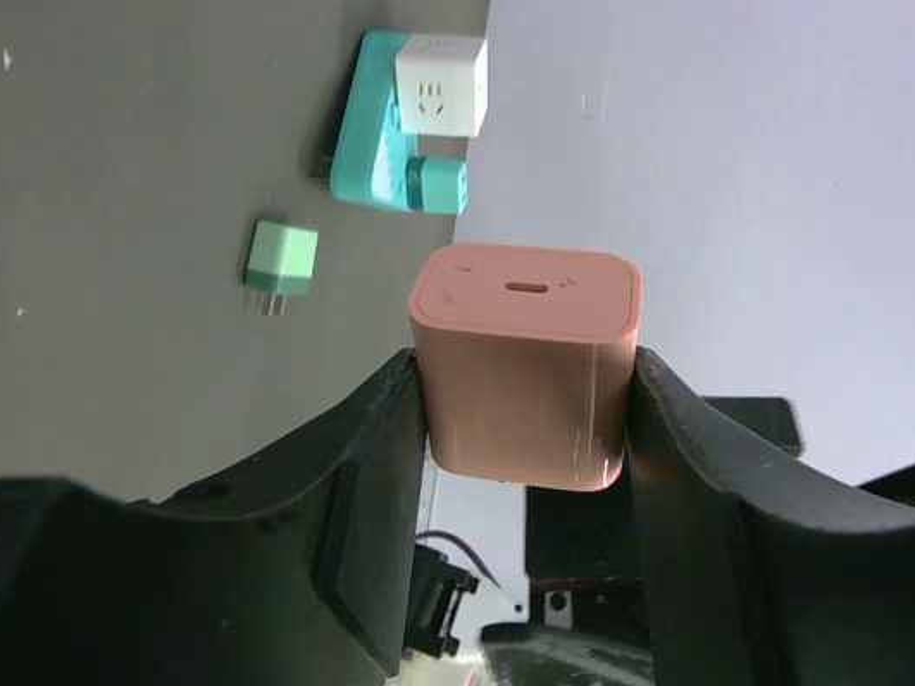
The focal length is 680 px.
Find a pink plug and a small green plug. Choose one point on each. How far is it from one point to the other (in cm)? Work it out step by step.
Pink plug: pixel (524, 361), depth: about 11.9 cm
Small green plug: pixel (281, 262), depth: about 42.8 cm
Difference across the image: about 15.4 cm
Depth difference = 42.8 - 11.9 = 30.9 cm
Total distance = sqrt(difference across the image^2 + depth difference^2) = sqrt(15.4^2 + 30.9^2) = 34.5 cm
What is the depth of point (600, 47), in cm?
74.7
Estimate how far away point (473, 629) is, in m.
0.52
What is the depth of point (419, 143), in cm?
64.0
